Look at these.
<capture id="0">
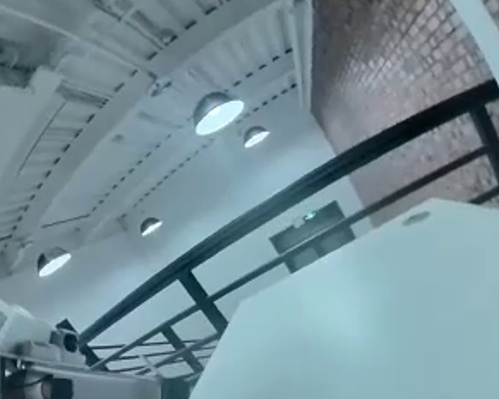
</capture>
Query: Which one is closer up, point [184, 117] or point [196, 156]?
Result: Point [184, 117]
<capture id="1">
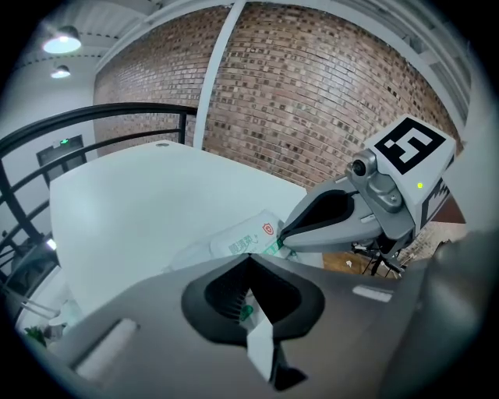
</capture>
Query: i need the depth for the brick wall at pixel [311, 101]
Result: 0.76 m
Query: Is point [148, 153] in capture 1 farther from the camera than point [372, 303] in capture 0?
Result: Yes
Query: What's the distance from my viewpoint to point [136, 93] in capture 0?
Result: 2.85 m
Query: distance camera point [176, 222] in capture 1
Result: 0.20 m
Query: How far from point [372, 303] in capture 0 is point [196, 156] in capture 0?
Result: 6.30 m
